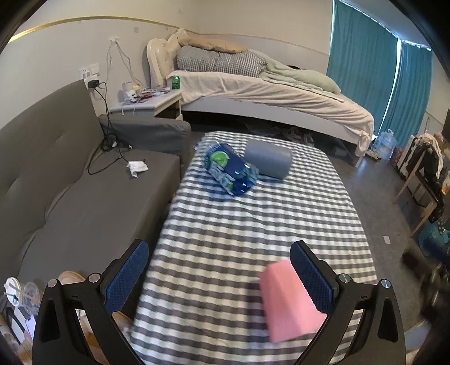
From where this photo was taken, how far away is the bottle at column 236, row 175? 28.2 cm
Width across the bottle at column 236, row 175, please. 6.1 cm
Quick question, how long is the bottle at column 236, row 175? 11.0 cm
